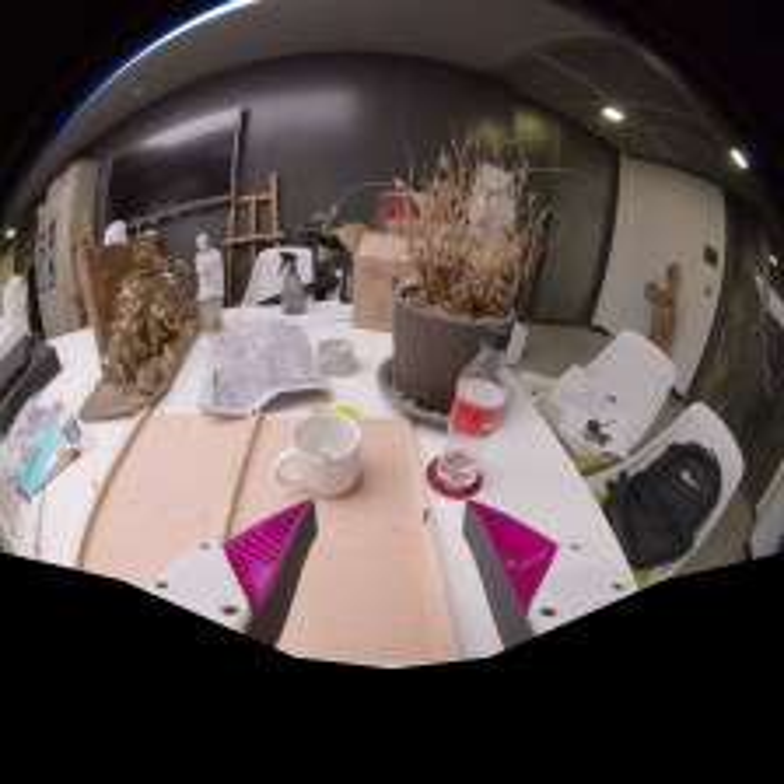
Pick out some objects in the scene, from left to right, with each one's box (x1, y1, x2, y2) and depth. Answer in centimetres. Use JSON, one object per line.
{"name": "wooden board", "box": [77, 416, 458, 665], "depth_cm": 30.5}
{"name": "newspaper", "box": [200, 322, 329, 416], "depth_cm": 64.2}
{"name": "white chair", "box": [242, 245, 315, 308], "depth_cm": 168.4}
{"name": "white mug", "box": [273, 413, 360, 497], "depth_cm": 44.3}
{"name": "clear plastic bottle", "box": [280, 252, 308, 315], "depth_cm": 89.9}
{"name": "small gray cup", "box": [318, 340, 357, 378], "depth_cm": 63.4}
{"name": "cardboard box", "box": [354, 231, 416, 332], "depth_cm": 75.2}
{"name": "gray plant pot", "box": [392, 290, 518, 413], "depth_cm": 48.7}
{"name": "red coaster", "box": [427, 458, 483, 500], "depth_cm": 44.1}
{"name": "clear plastic bottle", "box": [438, 329, 511, 490], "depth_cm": 33.4}
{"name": "white chair", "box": [584, 329, 676, 448], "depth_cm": 100.9}

